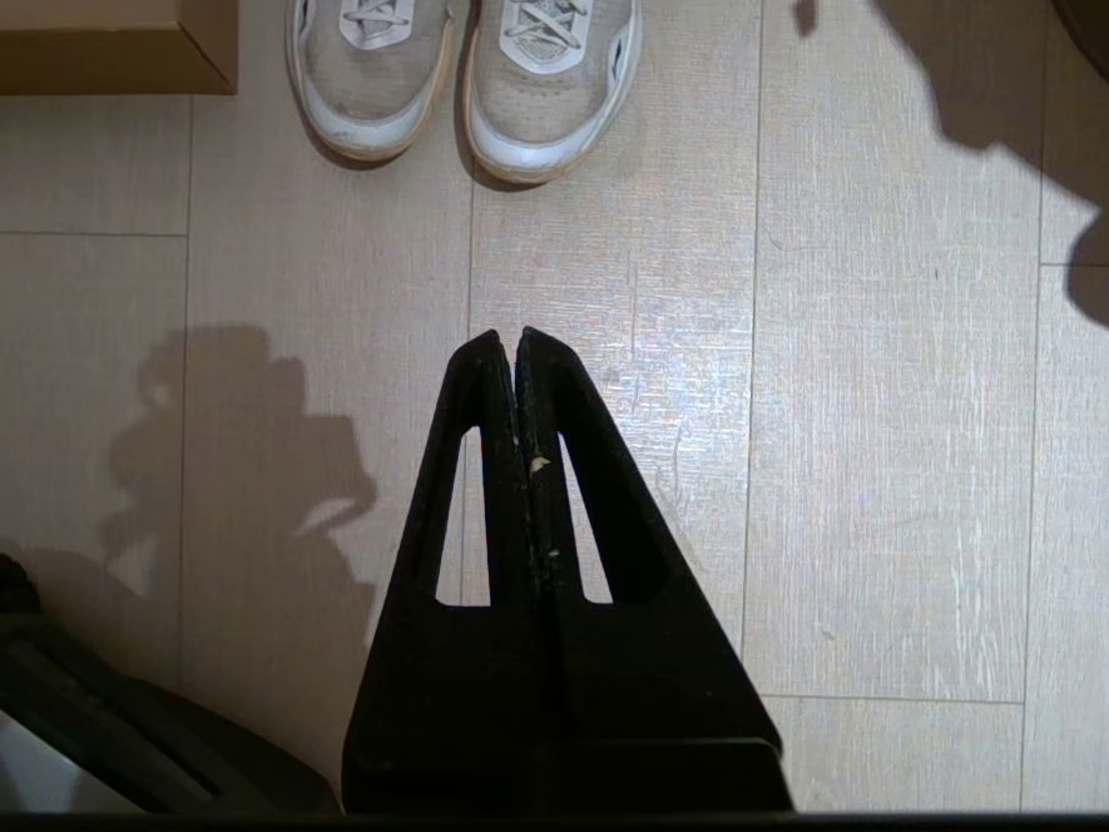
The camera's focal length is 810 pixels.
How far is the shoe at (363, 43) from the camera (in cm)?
55.0
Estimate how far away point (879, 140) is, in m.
0.573
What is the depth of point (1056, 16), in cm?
56.8
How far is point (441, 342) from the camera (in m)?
0.582
